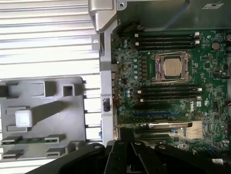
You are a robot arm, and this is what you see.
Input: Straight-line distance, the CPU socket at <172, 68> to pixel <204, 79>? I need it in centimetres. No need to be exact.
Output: Just about 9 centimetres.
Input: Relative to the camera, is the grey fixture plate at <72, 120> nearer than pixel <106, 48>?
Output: no
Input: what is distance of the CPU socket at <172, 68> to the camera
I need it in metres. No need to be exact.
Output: 0.35 metres.
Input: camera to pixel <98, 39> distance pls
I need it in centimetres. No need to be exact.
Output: 22 centimetres.
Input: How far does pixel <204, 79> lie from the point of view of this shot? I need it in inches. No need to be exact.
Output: The depth is 14 inches.
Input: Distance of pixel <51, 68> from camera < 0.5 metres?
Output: yes
